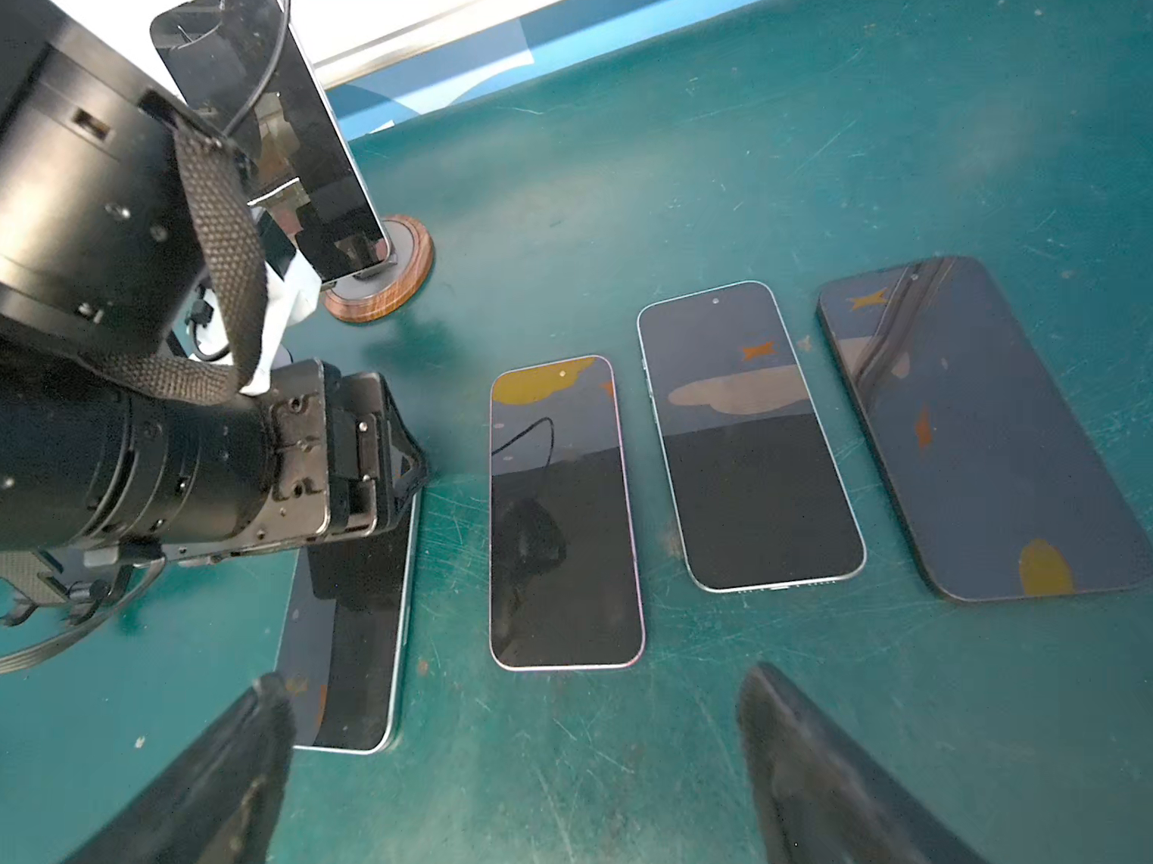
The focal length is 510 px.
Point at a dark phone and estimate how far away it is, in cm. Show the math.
Position in the image: (766, 516)
Endpoints: (713, 290), (782, 586)
Apparent size = √((782 − 713)² + (586 − 290)²) = 304 px
Physical size ≈ 14.8 cm
Distance = focal length × physical size ÷ apparent size = 510 × 14.8 ÷ 304 = 24.8 cm
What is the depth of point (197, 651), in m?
0.29
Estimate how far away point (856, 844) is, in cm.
6.6
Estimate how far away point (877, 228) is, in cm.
27.8
